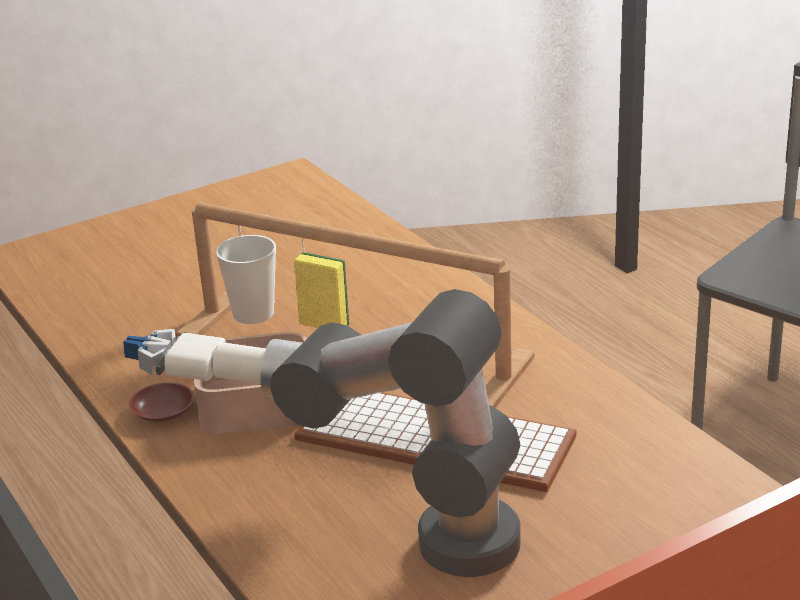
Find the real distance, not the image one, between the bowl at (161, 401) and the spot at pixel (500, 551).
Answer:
It comes to 60 centimeters.
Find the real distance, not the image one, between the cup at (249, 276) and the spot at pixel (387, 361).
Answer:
It comes to 51 centimeters.
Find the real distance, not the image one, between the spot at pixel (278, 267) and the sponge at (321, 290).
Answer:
It comes to 31 centimeters.
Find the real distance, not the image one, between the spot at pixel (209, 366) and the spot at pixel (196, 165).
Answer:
It comes to 263 centimeters.
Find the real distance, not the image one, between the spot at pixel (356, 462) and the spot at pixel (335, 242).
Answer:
It comes to 34 centimeters.
